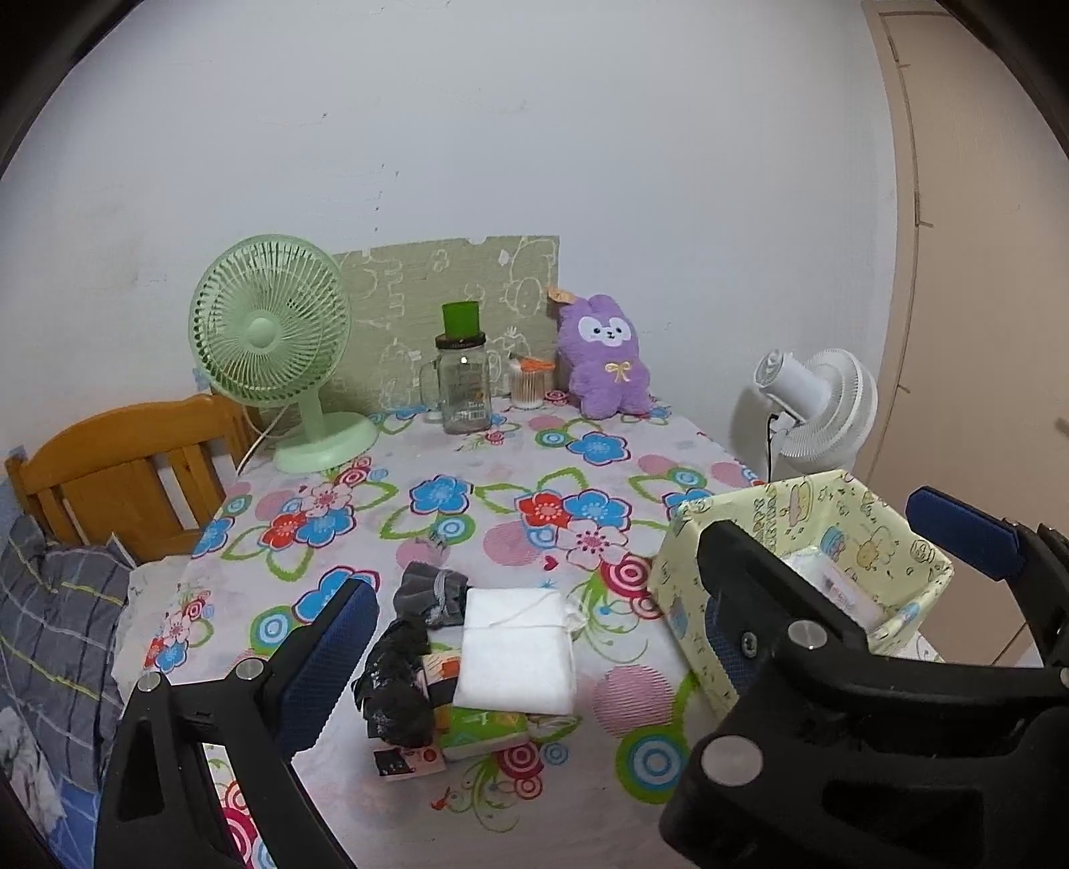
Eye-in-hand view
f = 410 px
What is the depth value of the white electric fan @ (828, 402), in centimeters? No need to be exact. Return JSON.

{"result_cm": 69}

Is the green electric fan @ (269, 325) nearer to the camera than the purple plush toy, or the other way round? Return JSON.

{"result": "green electric fan"}

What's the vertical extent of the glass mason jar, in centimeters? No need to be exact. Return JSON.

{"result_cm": 13}

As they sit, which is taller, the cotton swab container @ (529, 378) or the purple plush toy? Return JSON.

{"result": "purple plush toy"}

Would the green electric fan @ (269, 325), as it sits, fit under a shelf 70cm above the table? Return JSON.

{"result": true}

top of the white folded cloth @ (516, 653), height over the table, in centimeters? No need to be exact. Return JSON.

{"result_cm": 6}

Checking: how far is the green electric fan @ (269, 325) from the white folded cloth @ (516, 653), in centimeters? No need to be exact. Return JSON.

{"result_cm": 42}

